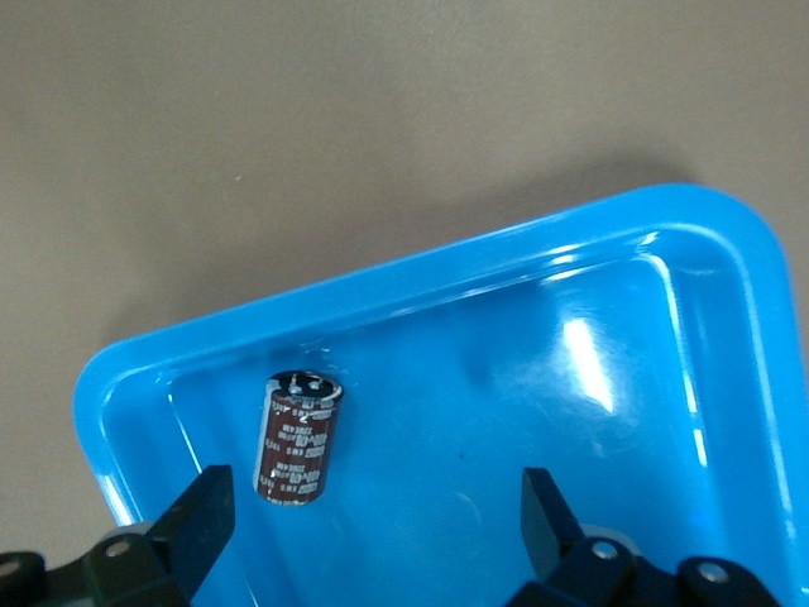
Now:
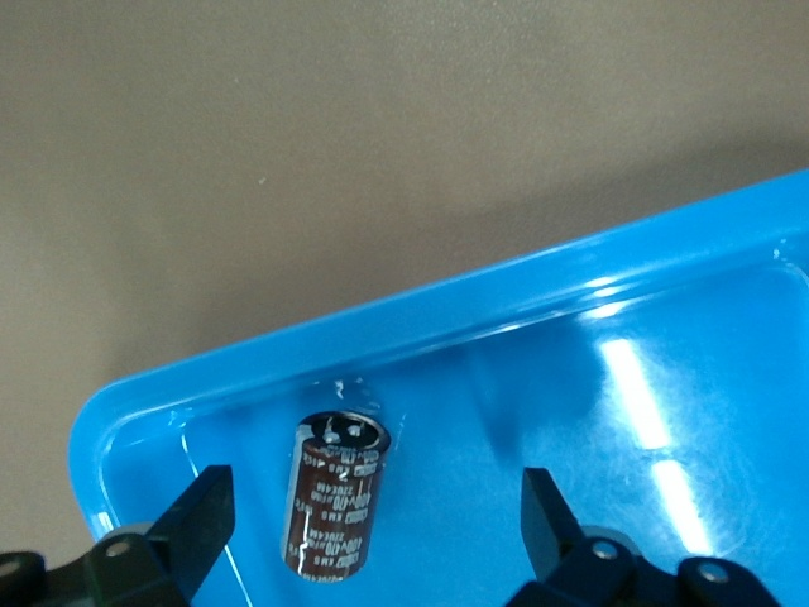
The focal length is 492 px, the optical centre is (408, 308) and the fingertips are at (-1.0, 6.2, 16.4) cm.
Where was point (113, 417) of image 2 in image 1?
[110, 375]
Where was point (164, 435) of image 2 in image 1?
[154, 390]
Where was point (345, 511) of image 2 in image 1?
[306, 447]
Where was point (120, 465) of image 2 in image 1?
[118, 416]
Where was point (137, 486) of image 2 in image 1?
[132, 432]
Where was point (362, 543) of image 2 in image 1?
[320, 474]
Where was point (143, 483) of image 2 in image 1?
[137, 429]
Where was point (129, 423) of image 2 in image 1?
[126, 378]
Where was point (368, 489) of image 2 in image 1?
[325, 430]
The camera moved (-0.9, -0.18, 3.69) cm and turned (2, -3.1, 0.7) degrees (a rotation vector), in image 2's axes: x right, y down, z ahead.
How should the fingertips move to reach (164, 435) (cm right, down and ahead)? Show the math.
In image 1: (154, 390)
Lens distortion: small
Without the rotation = (154, 390) rotated by (-2, 3.1, -0.7) degrees = (186, 408)
Disparity in y = 408 - 435 = -27 px
Pixels from centre = 408 - 308 = 100 px
Depth = (focal length * move down - pixels from centre * move ahead) / disparity = (492 * (-0.18) - 100 * 3.69) / (-27) = (-88.56 - 369) / (-27) = -457.56 / (-27) = 16.9 cm
Right of the camera = (x - centre x) * depth / focal length = (164 - 408) * 16.9 / 492 = -8.4 cm
Down from the camera = (y - centre y) * depth / focal length = (435 - 308) * 16.9 / 492 = 4.4 cm
From the fingertips = (right, down, depth) - fingertips = (-8.4, 4.4, 16.9) - (-1.0, 6.2, 16.4) = (-7.4, -1.8, 0.5) cm
Between the fingers? no
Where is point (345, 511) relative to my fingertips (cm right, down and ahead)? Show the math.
In image 1: (306, 447)
Lens distortion: small
Without the rotation = (306, 447) rotated by (-2, 3.1, -0.7) degrees = (334, 465)
Disparity in y = 465 - 511 = -46 px
Pixels from centre = 465 - 308 = 157 px
Depth = (focal length * move down - pixels from centre * move ahead) / disparity = (492 * (-0.18) - 157 * 3.69) / (-46) = (-88.56 - 579.33) / (-46) = -667.89 / (-46) = 14.5 cm
Right of the camera = (x - centre x) * depth / focal length = (345 - 408) * 14.5 / 492 = -1.9 cm
Down from the camera = (y - centre y) * depth / focal length = (511 - 308) * 14.5 / 492 = 6.0 cm
From the fingertips = (right, down, depth) - fingertips = (-1.9, 6.0, 14.5) - (-1.0, 6.2, 16.4) = (-0.9, -0.2, -1.9) cm
Between the fingers? yes
